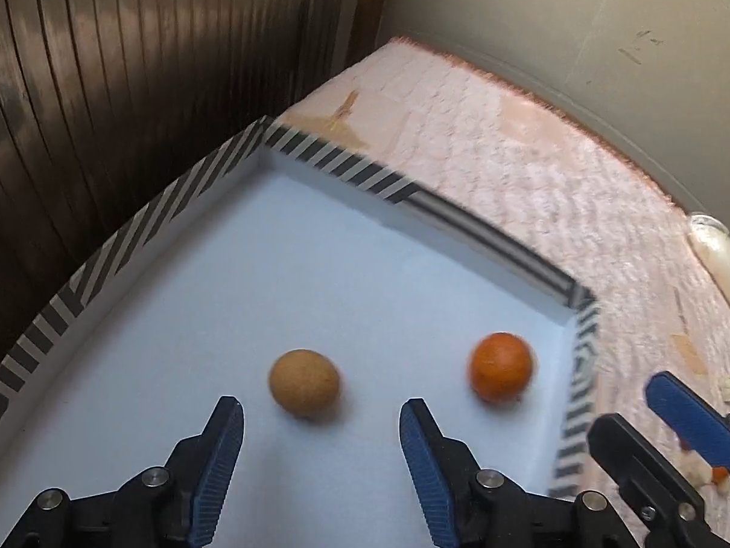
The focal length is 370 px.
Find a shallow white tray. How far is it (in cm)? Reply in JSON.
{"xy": [180, 312], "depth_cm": 16.9}
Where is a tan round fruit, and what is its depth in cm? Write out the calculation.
Location: (305, 384)
Edge pixels: (273, 399), (336, 367)
Size in the image = sqrt((336 - 273)^2 + (399 - 367)^2) = 71 px
True size: about 2.7 cm
Distance = focal length * true size / size in the image = 370 * 2.7 / 71 = 14.1 cm
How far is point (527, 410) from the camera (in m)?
0.167
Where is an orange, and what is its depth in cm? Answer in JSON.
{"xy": [501, 368], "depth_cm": 14.5}
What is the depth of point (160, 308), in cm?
16.8
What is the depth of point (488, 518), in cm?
6.5
